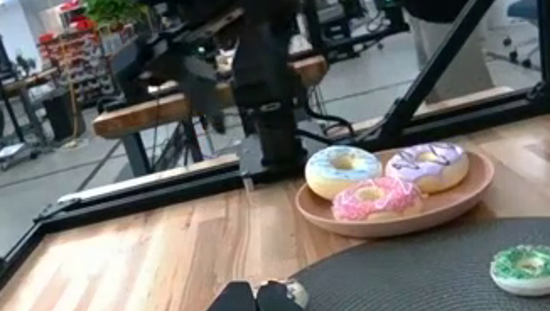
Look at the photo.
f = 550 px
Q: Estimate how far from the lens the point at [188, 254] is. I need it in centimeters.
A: 60.1 centimeters
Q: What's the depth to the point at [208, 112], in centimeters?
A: 44.6 centimeters
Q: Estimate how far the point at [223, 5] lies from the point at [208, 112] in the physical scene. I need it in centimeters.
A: 8.3 centimeters
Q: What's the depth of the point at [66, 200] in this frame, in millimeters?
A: 876 millimeters
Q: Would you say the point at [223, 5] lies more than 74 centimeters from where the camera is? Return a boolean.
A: False
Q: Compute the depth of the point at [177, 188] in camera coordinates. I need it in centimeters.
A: 79.0 centimeters
